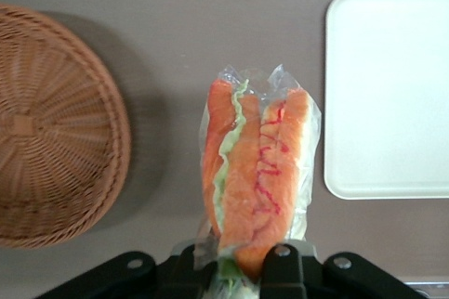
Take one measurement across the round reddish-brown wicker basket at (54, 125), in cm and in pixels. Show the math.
Real size ≈ 26.6 cm
Opposite edges: (54, 21), (54, 242)
Apparent size = 242 - 21 = 221 px
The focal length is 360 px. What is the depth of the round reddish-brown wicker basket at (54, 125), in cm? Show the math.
Depth = focal length · real size / apparent size = 360 · 26.6 / 221 = 43.3 cm
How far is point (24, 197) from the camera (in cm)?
47.4
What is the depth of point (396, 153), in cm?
47.2
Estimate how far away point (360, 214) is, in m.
0.493
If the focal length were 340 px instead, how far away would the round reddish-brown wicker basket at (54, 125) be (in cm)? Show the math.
Depth = focal length · real size / apparent size = 340 · 26.6 / 221 = 40.9 cm
